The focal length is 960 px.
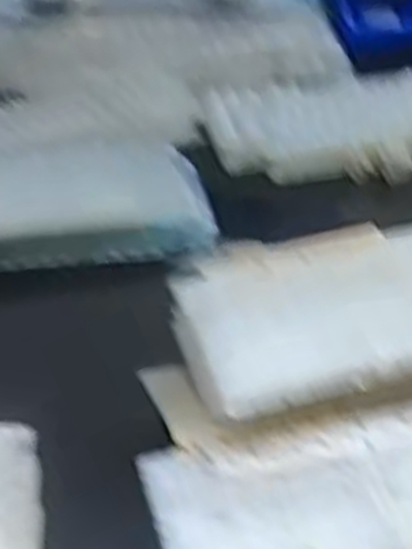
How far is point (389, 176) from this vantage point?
103.9cm

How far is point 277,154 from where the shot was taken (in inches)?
40.07

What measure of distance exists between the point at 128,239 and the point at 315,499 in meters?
0.413

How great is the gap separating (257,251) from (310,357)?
10.1 cm

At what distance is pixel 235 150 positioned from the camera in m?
1.019

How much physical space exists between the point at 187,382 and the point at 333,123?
48.7 centimetres

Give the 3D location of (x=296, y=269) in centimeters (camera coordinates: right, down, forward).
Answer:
(6.2, -0.3, 65.7)

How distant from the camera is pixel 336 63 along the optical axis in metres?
1.112

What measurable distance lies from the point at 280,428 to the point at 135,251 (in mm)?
360

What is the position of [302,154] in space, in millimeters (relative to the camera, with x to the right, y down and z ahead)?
(100, -124, 1014)

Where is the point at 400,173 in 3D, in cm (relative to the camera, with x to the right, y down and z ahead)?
(20.8, -10.6, 104.2)

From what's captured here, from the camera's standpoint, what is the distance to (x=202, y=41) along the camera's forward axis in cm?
110.9

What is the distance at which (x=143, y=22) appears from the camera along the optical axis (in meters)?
1.077

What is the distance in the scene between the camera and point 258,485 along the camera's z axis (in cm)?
58.7

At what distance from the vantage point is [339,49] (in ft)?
3.677

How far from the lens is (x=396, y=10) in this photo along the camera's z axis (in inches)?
47.69

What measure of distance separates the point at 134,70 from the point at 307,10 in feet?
0.694
